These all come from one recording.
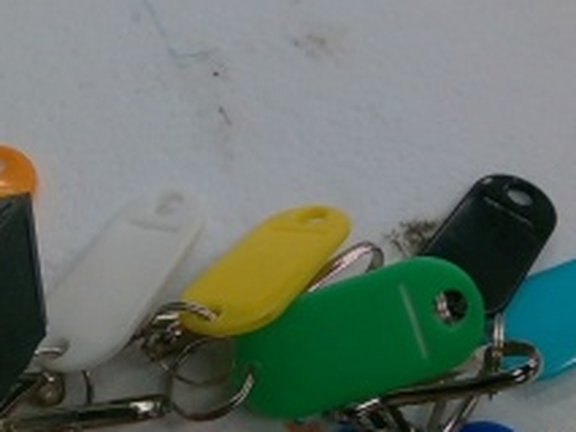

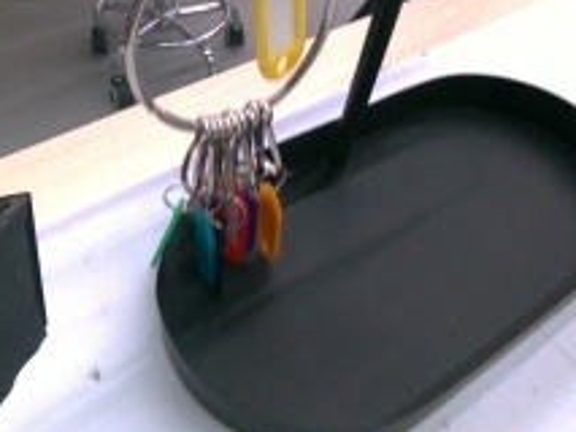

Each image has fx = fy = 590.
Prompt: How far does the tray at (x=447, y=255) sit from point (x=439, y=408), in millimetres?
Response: 88mm

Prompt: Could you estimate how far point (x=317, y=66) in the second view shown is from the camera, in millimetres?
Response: 444mm

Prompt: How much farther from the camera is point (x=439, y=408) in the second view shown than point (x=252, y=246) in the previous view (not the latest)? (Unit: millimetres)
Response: 150mm

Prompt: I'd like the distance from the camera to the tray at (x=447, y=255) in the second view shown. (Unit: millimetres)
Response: 329mm

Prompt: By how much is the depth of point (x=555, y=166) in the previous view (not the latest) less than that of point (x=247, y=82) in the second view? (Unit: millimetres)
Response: 269mm

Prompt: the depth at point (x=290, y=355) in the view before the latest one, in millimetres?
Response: 108mm

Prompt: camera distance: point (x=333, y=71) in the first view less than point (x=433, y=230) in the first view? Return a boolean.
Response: False

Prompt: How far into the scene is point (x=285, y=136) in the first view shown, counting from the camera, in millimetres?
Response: 156mm

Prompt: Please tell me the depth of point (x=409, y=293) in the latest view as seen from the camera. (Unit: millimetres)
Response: 311mm

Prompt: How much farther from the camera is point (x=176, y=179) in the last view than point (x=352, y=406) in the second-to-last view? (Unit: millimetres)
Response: 236mm

